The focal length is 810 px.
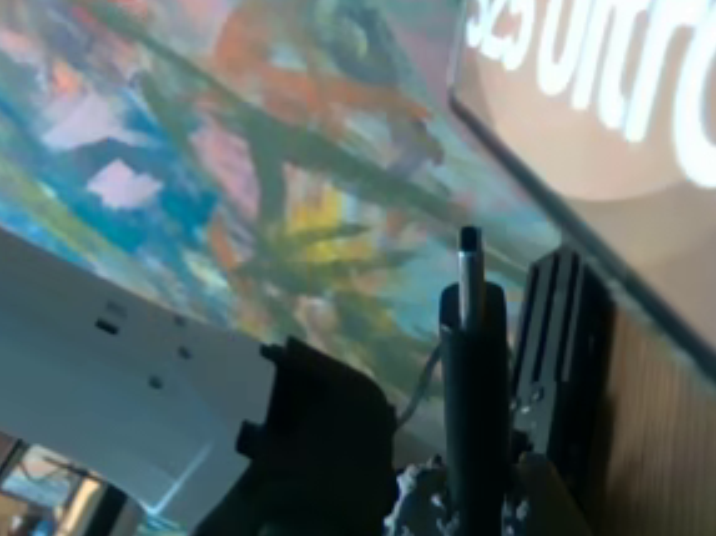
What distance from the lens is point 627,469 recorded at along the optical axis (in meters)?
0.37

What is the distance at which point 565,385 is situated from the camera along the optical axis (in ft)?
1.34

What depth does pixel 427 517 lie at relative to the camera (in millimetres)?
82

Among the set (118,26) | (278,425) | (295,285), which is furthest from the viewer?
(295,285)

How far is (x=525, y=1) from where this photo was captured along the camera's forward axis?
73 mm

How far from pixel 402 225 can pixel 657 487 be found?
2.764ft

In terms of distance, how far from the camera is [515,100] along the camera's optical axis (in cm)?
7.2

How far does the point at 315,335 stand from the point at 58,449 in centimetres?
121.9

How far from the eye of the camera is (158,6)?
96.1 centimetres

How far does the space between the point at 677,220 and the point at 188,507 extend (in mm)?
288

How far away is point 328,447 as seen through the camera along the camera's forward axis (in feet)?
1.08

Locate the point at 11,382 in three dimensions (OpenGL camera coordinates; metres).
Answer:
(-0.114, -0.038, -0.287)

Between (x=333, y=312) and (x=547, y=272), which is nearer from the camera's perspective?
(x=547, y=272)

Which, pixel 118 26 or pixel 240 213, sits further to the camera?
pixel 240 213

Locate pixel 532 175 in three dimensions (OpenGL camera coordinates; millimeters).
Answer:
(14, 8, -65)

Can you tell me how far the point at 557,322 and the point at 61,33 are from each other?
837 mm

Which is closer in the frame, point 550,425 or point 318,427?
point 318,427

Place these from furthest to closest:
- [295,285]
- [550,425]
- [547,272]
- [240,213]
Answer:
[295,285], [240,213], [547,272], [550,425]

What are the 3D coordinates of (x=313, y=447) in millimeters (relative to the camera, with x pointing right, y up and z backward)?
(-16, -70, -326)

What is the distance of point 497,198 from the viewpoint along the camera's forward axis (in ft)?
3.46

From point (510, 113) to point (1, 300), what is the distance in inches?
10.18

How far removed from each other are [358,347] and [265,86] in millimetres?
629

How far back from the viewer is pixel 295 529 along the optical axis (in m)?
0.31
